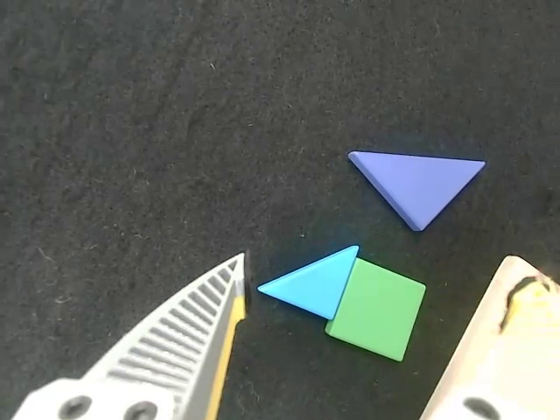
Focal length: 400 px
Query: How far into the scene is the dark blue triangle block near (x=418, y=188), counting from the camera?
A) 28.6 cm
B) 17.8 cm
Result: B
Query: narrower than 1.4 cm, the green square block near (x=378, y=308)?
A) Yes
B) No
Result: B
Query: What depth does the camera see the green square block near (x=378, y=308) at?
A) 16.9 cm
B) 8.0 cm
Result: A
